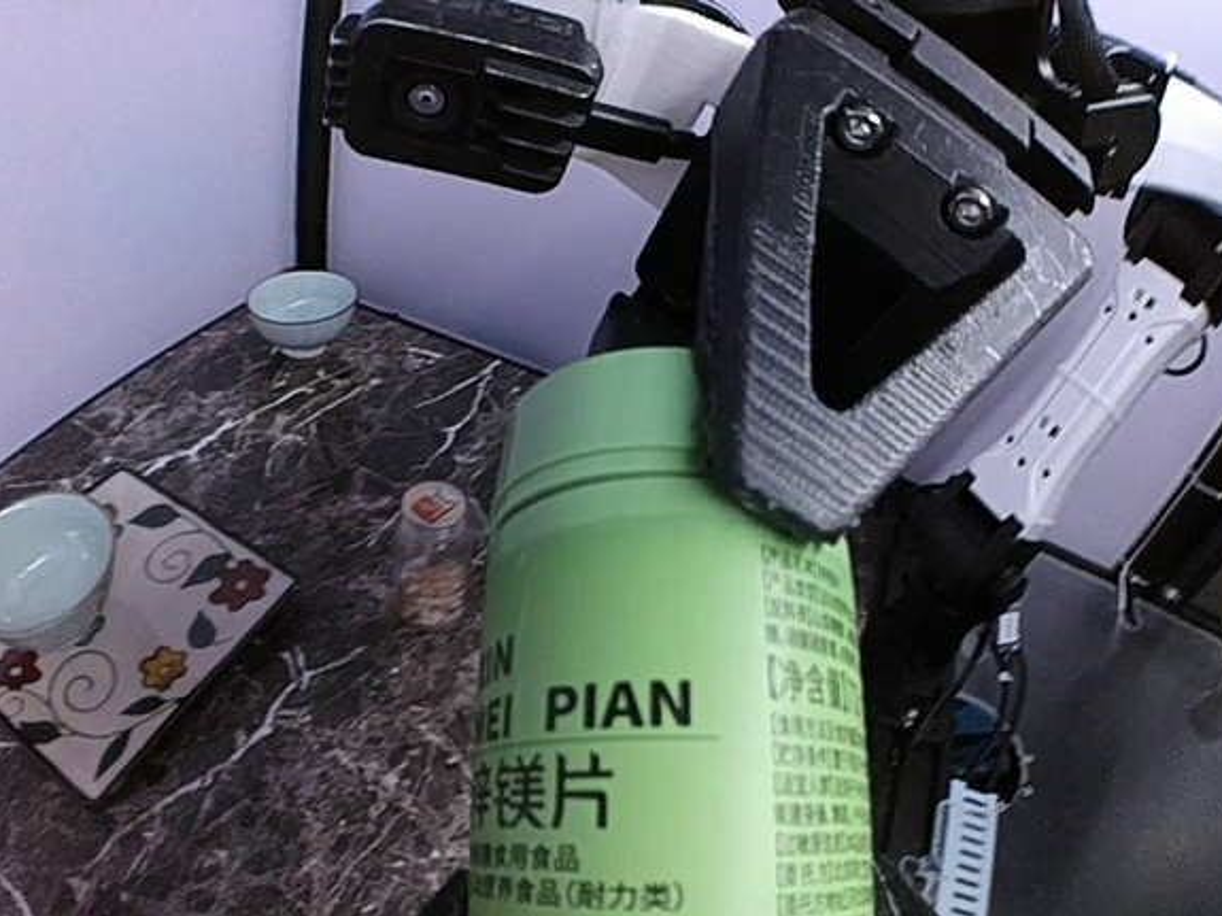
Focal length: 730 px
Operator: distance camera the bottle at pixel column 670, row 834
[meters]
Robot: 0.06
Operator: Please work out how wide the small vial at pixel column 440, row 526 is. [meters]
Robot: 0.05
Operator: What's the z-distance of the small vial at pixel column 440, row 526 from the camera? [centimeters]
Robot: 41
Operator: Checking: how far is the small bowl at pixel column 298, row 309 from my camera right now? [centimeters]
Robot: 64
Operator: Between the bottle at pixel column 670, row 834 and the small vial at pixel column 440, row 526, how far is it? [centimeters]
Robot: 37
